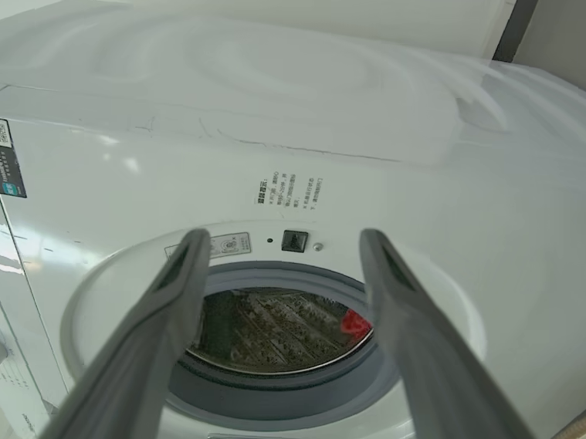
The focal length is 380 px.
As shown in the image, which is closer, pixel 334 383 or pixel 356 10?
pixel 334 383

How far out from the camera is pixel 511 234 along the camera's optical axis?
1.070 feet

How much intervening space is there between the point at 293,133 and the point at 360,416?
1.465 feet

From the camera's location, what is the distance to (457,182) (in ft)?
0.962

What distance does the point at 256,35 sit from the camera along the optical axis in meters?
0.591

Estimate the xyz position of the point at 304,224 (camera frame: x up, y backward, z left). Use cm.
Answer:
(-0.4, -33.3, -1.0)

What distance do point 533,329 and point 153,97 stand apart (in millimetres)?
439

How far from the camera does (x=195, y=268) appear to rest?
0.309 ft

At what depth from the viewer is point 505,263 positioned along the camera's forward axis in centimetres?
34.5

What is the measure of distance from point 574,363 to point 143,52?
61.3 centimetres

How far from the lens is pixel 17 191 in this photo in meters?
0.285

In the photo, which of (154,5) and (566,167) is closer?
(566,167)

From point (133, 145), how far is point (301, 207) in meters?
0.131

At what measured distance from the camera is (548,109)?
49.2cm

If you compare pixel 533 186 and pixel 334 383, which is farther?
pixel 334 383

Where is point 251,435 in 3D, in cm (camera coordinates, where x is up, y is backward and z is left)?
(-33.1, -57.5, 6.4)

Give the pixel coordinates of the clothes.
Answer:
(355,323)

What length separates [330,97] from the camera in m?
0.378
